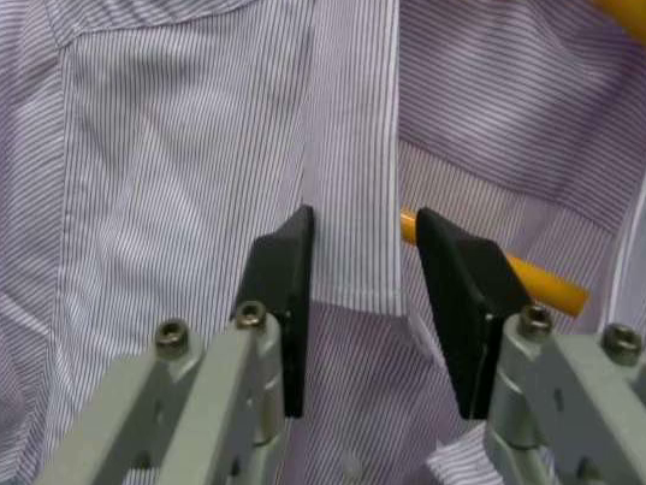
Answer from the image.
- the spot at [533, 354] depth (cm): 8.9
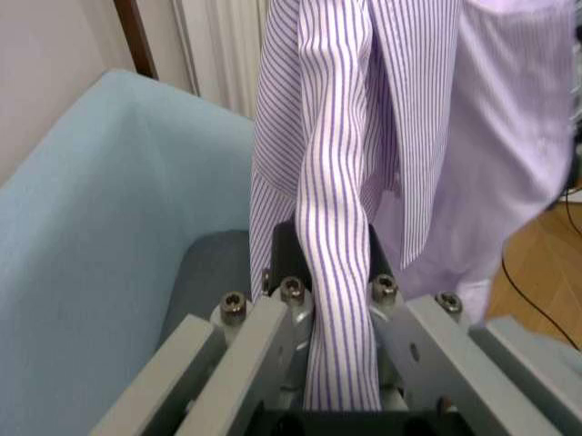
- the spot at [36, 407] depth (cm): 43.5
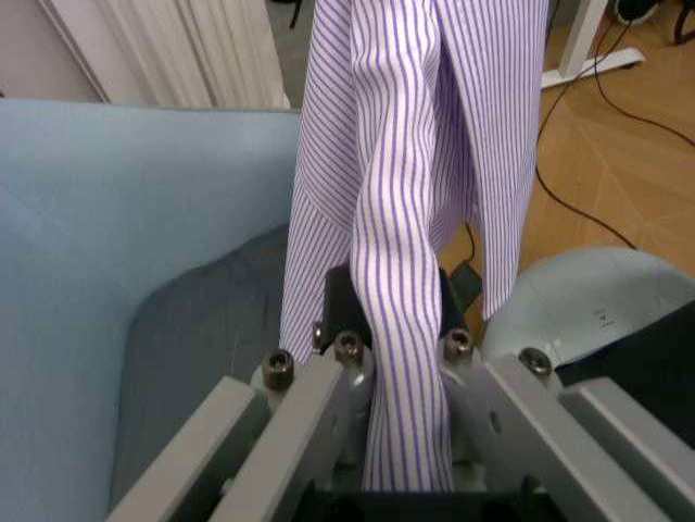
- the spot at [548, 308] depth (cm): 77.1
